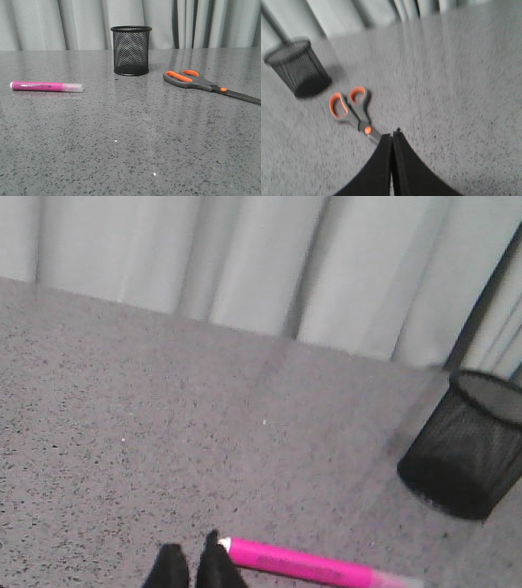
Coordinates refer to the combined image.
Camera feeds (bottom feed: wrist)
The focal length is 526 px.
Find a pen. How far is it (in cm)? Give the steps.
Location: (319, 571)
Endpoints: (317, 582), (322, 557)
Span in the image = √((322 - 317)² + (582 - 557)²) = 25 px
Physical span ≈ 1.6 cm
Depth = focal length × physical span / span in the image = 526 × 1.6 / 25 = 33.7 cm
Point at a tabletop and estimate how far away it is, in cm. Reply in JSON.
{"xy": [23, 442], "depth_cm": 36.3}
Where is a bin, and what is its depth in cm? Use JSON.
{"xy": [475, 445], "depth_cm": 39.7}
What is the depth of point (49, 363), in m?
0.452
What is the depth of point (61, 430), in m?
0.385
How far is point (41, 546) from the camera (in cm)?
29.8
